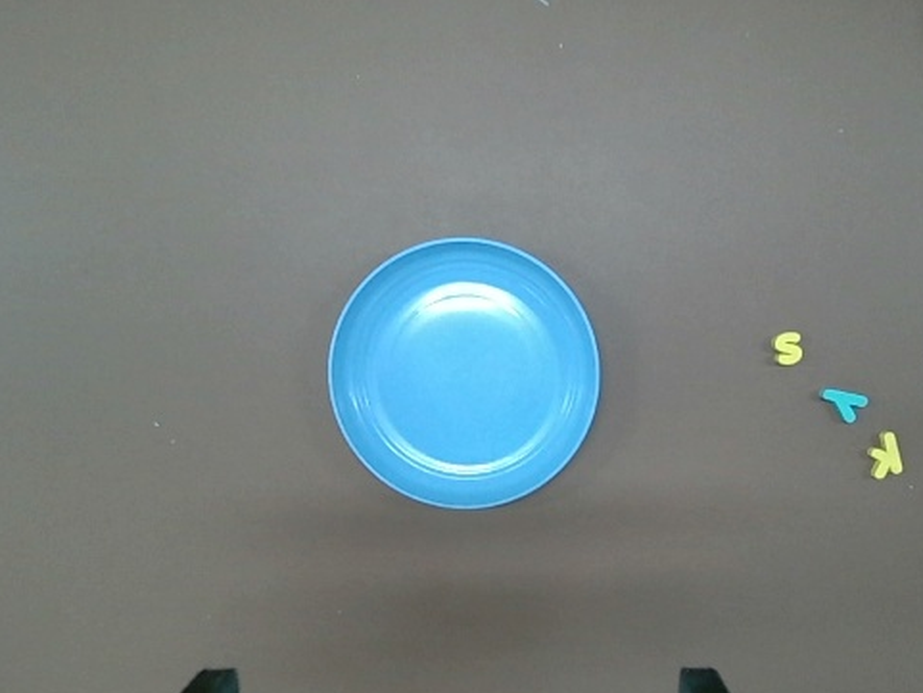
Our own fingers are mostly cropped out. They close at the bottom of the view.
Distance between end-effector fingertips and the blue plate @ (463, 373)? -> 40.5 centimeters
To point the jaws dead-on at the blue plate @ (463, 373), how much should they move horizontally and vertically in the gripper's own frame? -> 2.4 centimeters to the left; 5.0 centimeters up
